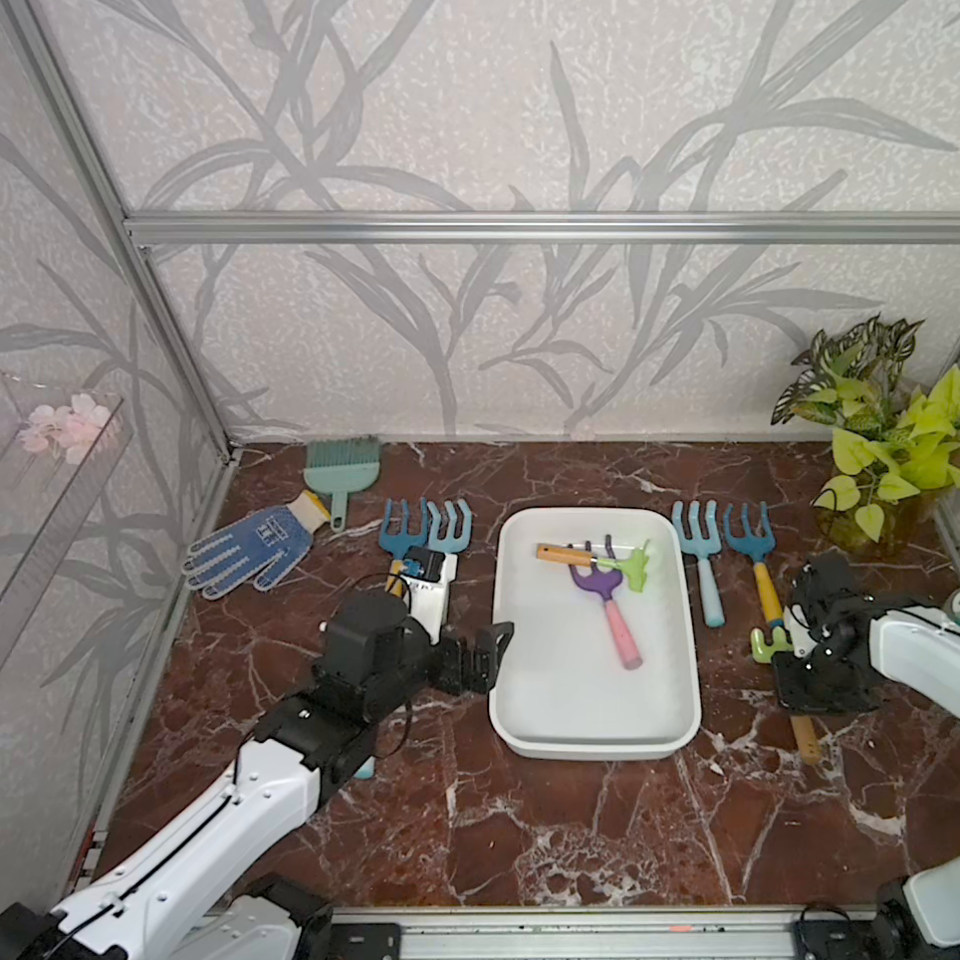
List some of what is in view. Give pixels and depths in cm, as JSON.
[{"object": "pink artificial flowers", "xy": [69, 429], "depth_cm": 78.2}, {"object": "blue dotted work glove", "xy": [264, 541], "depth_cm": 109.7}, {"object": "potted green plant", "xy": [897, 444], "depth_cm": 90.8}]
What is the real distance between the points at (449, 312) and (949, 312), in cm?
74.4
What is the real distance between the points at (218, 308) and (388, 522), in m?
0.398
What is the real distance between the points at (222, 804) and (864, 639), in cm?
54.4
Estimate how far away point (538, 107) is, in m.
0.868
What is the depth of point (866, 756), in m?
0.894
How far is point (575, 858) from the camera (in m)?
0.819
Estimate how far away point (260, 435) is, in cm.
125.0
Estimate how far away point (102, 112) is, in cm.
86.0
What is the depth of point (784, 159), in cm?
92.2
